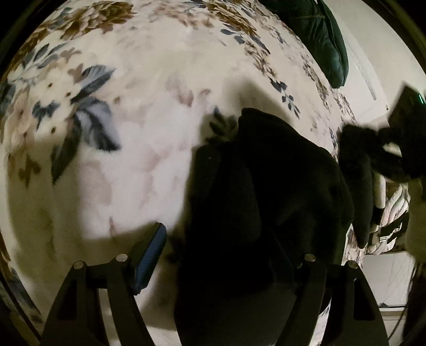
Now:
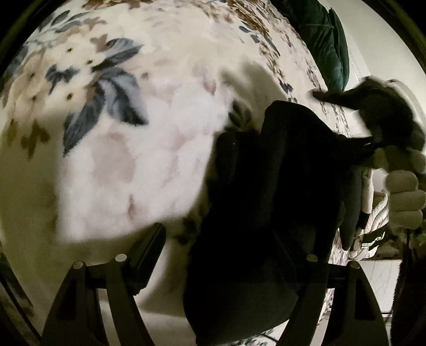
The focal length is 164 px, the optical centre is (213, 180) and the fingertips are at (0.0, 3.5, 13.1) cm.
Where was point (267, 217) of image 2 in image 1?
[257, 226]
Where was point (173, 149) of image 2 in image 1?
[147, 170]
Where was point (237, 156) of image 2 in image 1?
[215, 170]
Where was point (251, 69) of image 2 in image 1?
[234, 72]
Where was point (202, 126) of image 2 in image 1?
[178, 141]
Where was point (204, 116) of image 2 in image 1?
[180, 131]
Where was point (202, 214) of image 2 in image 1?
[186, 231]
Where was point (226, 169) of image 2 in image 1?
[203, 184]
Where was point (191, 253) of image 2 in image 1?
[179, 271]
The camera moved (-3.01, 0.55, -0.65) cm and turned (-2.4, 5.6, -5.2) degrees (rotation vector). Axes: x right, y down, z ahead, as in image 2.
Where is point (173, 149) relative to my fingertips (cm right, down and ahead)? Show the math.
Match in image 1: (147, 170)
Lens distortion: small
Corrected for the turn = (147, 170) rotated by (2.4, -5.6, 5.2) degrees = (129, 155)
Shift in x = 129 − 173 = -44 px
Pixels from centre = 129 − 213 = -84 px
Depth = (focal length × move right − pixels from centre × move ahead) / shift = (164 × (-3.01) − (-84) × (-0.65)) / (-44) = (-493.64 − 54.6) / (-44) = -548.24 / (-44) = 12.5 cm
Right of the camera ≈ -3.2 cm
Down from the camera ≈ -2.4 cm
From the fingertips = (right, down, depth) − fingertips = (-3.2, -2.4, 12.5) − (0.0, 3.5, 13.1) = (-3.2, -5.9, -0.6) cm
Would the fingertips close on that exact spot? no
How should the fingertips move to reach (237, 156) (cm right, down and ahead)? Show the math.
Match in image 1: (215, 170)
Lens distortion: small
Corrected for the turn = (215, 170) rotated by (2.4, -5.6, 5.2) degrees = (200, 163)
Shift in x = 200 − 237 = -37 px
Pixels from centre = 200 − 213 = -13 px
Depth = (focal length × move right − pixels from centre × move ahead) / shift = (164 × (-3.01) − (-13) × (-0.65)) / (-37) = (-493.64 − 8.45) / (-37) = -502.09 / (-37) = 13.6 cm
Right of the camera = (x − centre x) × depth / focal length = (237 − 213) × 13.6 / 164 = 2.0 cm
Down from the camera = (y − centre y) × depth / focal length = (156 − 180) × 13.6 / 164 = -2.0 cm
From the fingertips = (right, down, depth) − fingertips = (2.0, -2.0, 13.6) − (0.0, 3.5, 13.1) = (2.0, -5.5, 0.5) cm
Would the fingertips close on that exact spot? no
